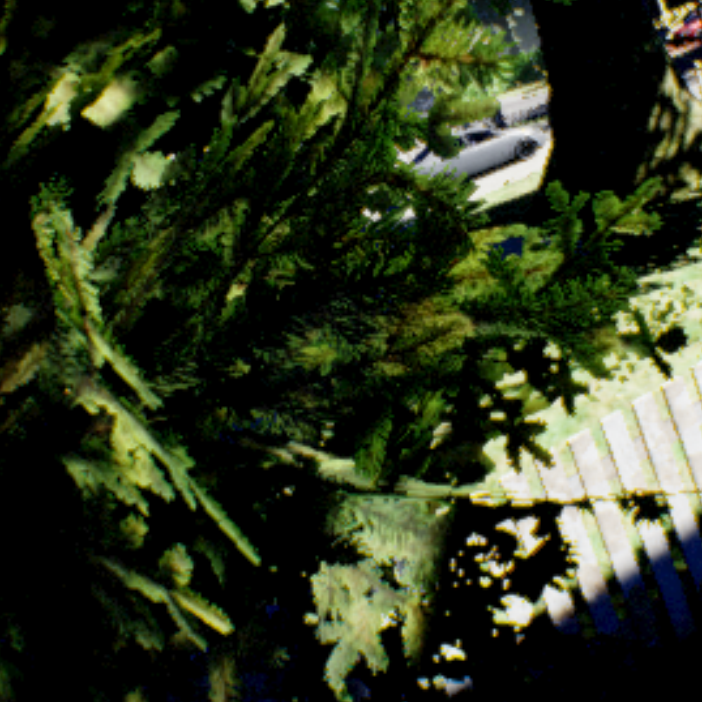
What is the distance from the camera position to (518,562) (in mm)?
2872

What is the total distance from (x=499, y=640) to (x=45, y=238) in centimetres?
198

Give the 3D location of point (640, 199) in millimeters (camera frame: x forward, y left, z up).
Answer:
(3325, -1198, 630)

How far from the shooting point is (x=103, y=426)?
232 centimetres

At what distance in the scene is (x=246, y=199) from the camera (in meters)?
2.21

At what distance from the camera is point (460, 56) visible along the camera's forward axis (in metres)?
1.53

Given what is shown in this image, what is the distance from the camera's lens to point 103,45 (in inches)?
118

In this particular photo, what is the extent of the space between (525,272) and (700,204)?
42.7 ft

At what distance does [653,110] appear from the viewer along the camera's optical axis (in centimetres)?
1466

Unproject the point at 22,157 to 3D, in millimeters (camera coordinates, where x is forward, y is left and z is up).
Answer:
(2849, 1119, 673)

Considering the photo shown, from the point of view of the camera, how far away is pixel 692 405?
192 inches

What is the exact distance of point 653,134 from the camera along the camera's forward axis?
1472 centimetres

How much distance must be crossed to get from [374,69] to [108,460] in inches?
68.0

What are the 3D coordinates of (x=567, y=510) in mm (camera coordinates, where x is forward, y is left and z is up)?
(4652, -1186, -832)

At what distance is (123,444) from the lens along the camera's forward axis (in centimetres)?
193
